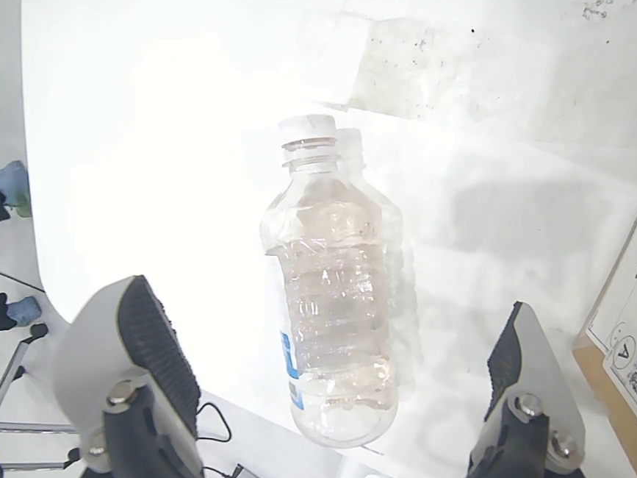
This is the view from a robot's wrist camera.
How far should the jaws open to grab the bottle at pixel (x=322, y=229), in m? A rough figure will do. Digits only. 0.06
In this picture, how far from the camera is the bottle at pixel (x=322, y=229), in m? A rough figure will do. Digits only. 0.17
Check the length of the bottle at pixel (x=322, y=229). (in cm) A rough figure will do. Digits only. 18
